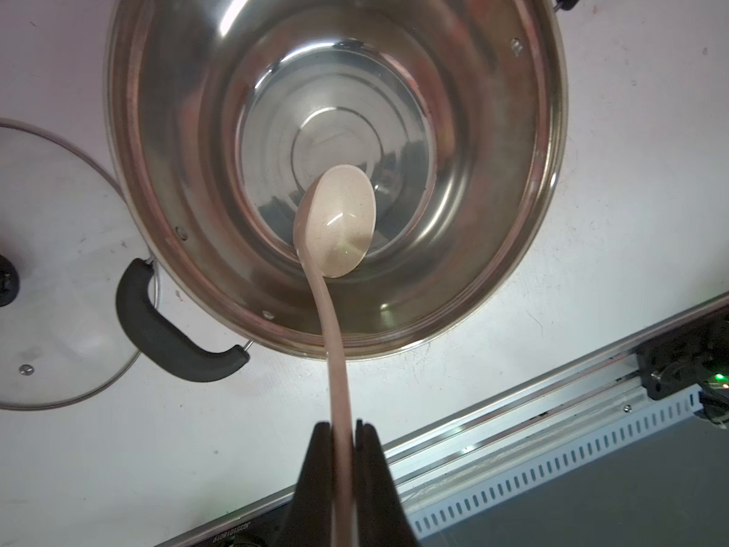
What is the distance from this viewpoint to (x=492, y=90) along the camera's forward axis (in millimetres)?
229

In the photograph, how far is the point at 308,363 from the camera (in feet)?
1.087

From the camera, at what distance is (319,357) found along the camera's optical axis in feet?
0.631

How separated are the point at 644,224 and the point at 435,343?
0.843ft

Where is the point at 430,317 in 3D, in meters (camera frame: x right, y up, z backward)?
(0.047, -0.029, -0.224)

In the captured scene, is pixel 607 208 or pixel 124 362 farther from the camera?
pixel 607 208

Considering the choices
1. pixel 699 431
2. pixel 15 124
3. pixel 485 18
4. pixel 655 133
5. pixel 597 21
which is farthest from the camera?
pixel 699 431

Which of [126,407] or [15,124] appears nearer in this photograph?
[15,124]

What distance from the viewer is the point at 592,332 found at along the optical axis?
14.41 inches

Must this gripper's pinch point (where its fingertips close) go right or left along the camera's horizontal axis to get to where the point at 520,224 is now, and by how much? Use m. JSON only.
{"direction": "right", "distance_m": 0.111}

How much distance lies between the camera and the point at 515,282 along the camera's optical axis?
33.9 cm

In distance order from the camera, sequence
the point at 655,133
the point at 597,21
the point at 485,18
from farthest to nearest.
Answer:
1. the point at 655,133
2. the point at 597,21
3. the point at 485,18

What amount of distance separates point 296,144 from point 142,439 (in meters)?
0.331

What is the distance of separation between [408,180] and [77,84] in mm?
297

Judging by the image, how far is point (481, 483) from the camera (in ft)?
1.256

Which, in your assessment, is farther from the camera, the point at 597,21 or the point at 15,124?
the point at 597,21

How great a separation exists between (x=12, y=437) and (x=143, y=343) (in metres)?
0.284

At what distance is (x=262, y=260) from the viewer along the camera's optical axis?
0.831 feet

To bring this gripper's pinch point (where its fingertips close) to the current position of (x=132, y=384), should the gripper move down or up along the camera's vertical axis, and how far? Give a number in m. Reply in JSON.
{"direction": "down", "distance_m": 0.057}

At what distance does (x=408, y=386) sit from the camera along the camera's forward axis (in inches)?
13.64

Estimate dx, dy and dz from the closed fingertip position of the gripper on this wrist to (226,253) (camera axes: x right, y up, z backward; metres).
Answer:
(-0.096, 0.063, -0.123)

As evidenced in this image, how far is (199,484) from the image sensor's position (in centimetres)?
33.9

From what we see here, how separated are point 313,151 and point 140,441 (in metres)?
0.338

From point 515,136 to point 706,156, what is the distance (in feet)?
0.931

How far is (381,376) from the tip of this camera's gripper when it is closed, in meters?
0.251

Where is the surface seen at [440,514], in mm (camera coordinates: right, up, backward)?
(92, -276, -384)

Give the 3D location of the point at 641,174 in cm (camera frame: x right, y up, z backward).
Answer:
(29.0, 9.7, -33.7)
